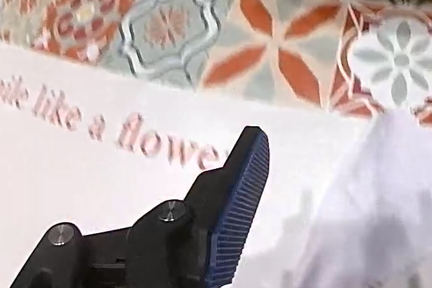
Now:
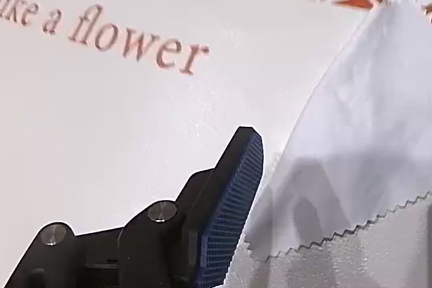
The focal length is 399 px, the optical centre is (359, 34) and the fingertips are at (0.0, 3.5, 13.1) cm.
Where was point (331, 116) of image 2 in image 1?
[343, 208]
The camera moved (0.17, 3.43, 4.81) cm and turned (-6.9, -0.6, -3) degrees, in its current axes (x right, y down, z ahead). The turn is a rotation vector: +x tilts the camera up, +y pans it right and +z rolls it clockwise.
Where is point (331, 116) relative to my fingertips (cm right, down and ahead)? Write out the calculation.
In image 1: (343, 208)
Lens distortion: too large to triangulate
Depth by eye ≈ 16.8 cm
Right of the camera = (x - centre x) * depth / focal length = (331 - 359) * 16.8 / 399 = -1.2 cm
Down from the camera = (y - centre y) * depth / focal length = (116 - 34) * 16.8 / 399 = 3.5 cm
Offset = (right, down, depth) - fingertips = (-1.2, 3.5, 16.8) - (0.0, 3.5, 13.1) = (-1.2, 0.0, 3.7) cm
Between the fingers? no
